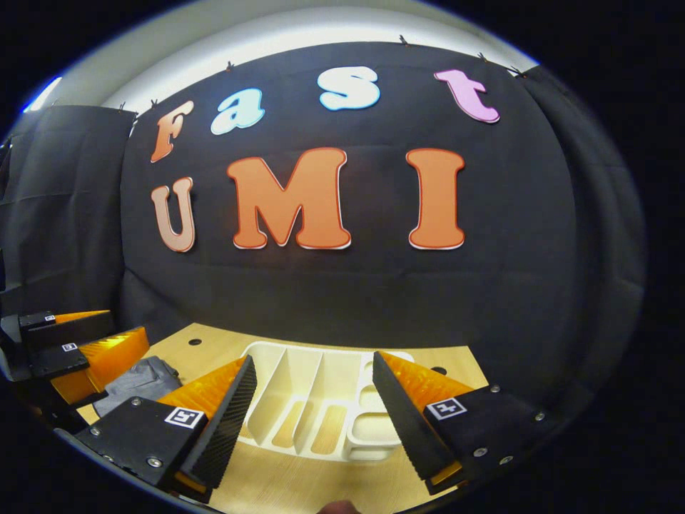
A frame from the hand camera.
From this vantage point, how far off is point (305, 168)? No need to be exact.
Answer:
582mm
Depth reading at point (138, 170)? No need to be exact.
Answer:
659mm
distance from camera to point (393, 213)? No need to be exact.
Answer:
589mm
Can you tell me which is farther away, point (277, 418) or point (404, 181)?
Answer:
Point (404, 181)
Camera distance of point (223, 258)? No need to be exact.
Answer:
699mm
